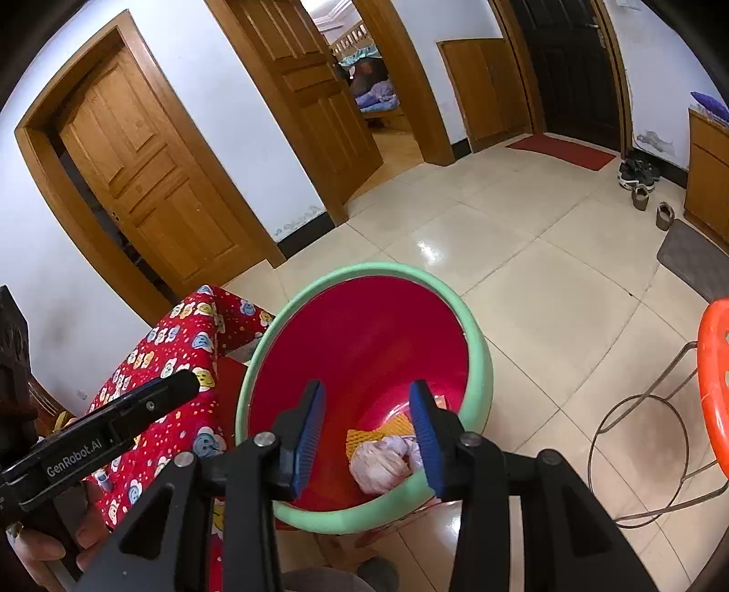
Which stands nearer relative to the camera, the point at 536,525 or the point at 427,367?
the point at 536,525

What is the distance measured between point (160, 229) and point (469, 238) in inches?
71.49

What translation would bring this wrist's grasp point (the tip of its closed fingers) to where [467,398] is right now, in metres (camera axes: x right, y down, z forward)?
(0.060, 0.012, 0.025)

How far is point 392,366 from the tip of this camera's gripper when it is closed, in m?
0.254

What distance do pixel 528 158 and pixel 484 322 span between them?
139.8 centimetres

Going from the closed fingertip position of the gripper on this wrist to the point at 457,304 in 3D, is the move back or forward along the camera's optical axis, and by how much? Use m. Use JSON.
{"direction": "forward", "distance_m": 0.075}

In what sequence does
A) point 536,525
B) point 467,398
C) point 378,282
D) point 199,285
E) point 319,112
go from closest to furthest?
point 536,525
point 467,398
point 378,282
point 319,112
point 199,285

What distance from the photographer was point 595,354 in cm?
57.7

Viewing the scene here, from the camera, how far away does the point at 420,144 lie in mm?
1783

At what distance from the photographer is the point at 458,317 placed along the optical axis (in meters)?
0.198

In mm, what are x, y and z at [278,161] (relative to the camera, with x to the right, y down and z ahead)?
(-455, -815, 1257)

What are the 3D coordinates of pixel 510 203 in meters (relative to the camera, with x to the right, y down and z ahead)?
(0.708, -0.554, 1.156)

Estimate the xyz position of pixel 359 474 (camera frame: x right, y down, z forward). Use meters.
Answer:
(-0.007, 0.197, 0.309)

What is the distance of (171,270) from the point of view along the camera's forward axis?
1.595 metres

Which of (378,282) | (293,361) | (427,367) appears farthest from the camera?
(427,367)

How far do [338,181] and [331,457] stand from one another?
5.908 ft

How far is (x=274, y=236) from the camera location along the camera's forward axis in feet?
4.914

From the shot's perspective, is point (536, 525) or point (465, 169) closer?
point (536, 525)

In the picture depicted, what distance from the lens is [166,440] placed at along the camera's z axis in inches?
8.56

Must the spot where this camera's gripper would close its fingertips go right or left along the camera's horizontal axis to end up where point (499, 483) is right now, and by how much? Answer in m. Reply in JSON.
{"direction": "right", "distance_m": 0.034}

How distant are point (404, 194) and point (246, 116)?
102.8cm

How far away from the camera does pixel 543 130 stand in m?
1.622

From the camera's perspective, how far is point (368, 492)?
28.7 cm

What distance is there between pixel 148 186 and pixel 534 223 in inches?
83.15

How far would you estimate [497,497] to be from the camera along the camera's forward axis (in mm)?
53

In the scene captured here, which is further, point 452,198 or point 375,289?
point 452,198

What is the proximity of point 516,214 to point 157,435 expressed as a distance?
140.0 cm
